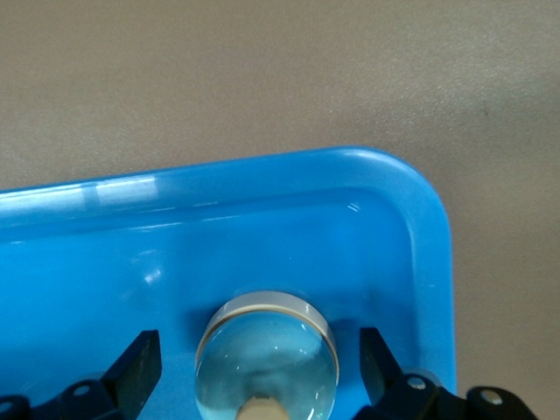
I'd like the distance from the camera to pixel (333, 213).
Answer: 0.147 metres.
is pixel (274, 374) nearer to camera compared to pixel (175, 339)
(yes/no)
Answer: Yes.
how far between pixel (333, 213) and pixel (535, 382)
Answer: 0.130 metres.
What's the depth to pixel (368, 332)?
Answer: 0.140 metres.
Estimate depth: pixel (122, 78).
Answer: 0.146 metres.
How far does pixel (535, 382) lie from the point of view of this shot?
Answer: 0.161 metres.
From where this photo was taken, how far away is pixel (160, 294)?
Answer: 0.160 metres.
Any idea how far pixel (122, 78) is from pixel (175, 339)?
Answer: 0.123 metres.
